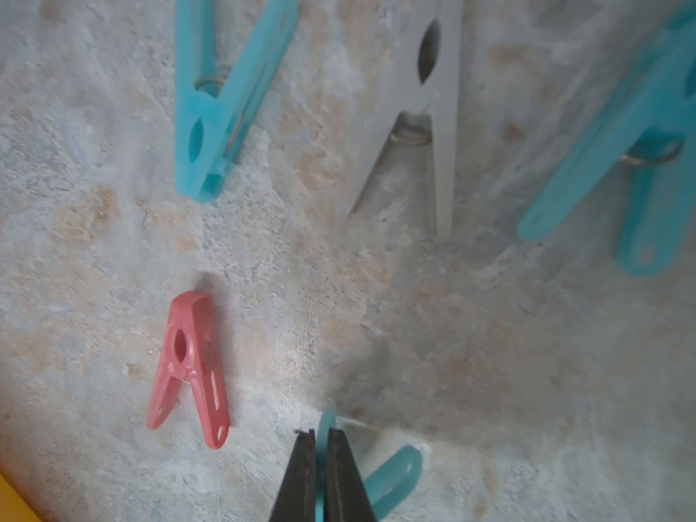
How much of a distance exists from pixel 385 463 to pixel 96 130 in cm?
15.5

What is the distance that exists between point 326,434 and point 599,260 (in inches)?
3.69

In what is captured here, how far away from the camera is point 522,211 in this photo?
0.09 metres

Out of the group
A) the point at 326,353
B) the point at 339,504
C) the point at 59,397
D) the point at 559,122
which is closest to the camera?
the point at 339,504

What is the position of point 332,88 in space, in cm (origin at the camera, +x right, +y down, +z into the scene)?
(-0.5, -4.6, 8.6)

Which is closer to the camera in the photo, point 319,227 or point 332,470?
point 332,470

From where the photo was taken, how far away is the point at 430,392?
10.1 cm

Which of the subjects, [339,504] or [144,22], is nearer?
[339,504]

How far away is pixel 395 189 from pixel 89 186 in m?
0.11

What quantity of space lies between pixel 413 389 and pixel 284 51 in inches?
4.21

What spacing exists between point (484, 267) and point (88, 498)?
21.3 cm

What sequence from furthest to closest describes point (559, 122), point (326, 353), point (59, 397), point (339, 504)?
1. point (59, 397)
2. point (326, 353)
3. point (559, 122)
4. point (339, 504)

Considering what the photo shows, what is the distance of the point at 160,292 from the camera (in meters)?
0.11

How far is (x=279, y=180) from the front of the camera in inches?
3.67

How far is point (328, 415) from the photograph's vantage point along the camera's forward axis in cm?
10.6

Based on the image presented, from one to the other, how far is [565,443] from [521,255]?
0.199ft

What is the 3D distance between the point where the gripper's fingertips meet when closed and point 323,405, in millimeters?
15

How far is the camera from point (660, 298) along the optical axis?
0.09 meters

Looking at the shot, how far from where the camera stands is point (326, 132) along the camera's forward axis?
0.291ft

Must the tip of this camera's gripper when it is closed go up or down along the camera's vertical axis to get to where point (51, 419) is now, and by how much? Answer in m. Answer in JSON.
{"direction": "down", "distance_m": 0.018}

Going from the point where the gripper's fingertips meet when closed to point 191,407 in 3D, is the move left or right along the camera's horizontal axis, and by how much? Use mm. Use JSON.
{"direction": "left", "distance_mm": 57}

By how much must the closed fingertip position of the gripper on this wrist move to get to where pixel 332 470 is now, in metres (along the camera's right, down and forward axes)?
(0.005, -0.005, -0.020)

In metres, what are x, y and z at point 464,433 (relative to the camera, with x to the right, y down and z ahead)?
(0.039, 0.055, 0.103)

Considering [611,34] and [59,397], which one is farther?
[59,397]

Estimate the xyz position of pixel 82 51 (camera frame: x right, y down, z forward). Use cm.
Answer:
(-9.0, -6.6, 9.4)

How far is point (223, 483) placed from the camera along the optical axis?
0.12 metres

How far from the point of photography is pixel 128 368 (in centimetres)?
11.6
